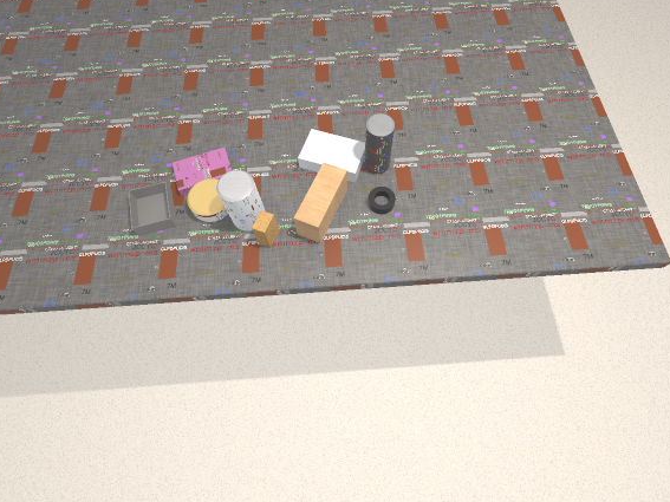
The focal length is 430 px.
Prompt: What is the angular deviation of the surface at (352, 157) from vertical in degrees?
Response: Roughly 89°

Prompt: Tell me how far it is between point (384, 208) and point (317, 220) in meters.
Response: Roughly 0.146m

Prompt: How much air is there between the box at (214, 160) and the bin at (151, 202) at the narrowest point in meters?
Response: Roughly 0.017m

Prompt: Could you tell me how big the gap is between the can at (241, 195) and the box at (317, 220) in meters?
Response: Roughly 0.072m

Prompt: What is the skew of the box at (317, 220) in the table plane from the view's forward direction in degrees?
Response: Roughly 28°

